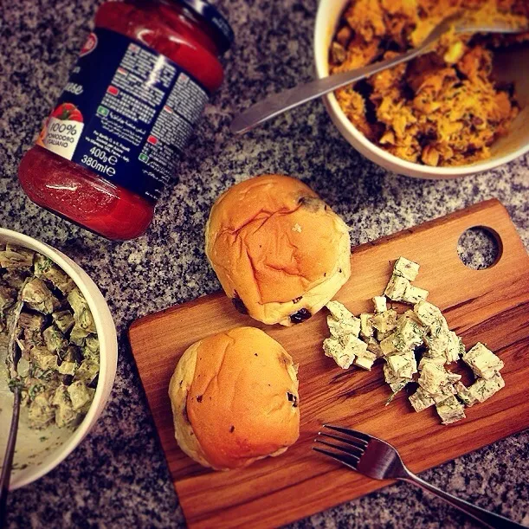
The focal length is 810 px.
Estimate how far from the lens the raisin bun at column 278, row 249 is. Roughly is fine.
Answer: around 44 centimetres
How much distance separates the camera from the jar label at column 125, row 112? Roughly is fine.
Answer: around 43 centimetres
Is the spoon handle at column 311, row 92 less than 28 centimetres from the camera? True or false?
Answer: false
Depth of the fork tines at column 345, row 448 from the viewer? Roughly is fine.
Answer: around 46 centimetres
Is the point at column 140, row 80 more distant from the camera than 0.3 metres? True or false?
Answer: true
